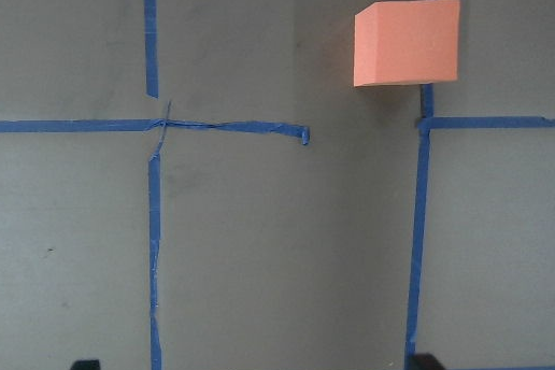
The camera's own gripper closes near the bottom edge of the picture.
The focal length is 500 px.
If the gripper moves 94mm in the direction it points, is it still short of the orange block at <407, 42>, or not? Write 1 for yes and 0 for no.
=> 1
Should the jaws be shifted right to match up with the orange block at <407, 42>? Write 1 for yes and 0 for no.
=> 1
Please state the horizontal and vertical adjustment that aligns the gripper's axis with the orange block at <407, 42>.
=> right 128mm; up 143mm
